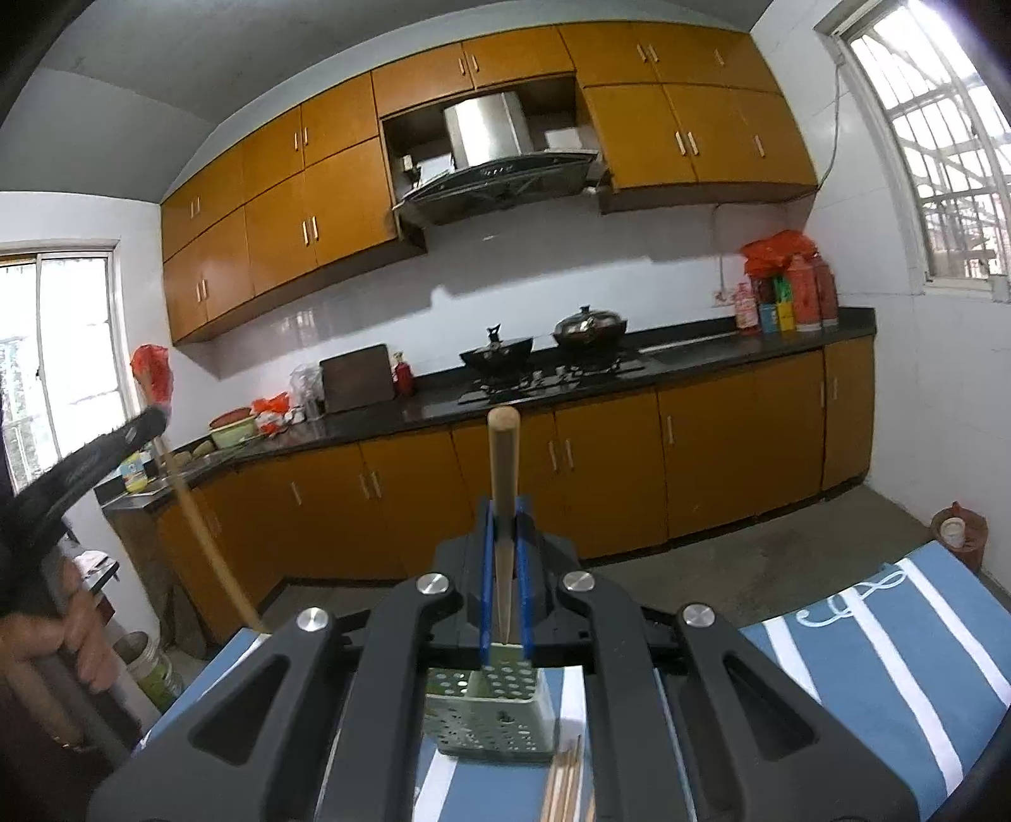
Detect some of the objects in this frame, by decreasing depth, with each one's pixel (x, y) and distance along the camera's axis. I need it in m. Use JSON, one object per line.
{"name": "red plastic bag", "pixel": [279, 404], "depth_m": 2.000}
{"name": "dark cutting board", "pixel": [361, 377], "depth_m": 1.958}
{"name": "red bottle", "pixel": [404, 378], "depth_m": 1.916}
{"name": "black wok with lid", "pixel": [500, 358], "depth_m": 1.519}
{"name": "black gas stove", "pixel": [573, 374], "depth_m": 1.506}
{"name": "black wok with lid", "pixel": [587, 331], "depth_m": 1.483}
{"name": "red plastic bag", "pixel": [769, 257], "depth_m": 1.466}
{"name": "red bottle", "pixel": [800, 274], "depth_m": 1.299}
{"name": "red bottle", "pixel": [824, 279], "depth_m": 1.296}
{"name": "stainless steel range hood", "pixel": [498, 167], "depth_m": 1.277}

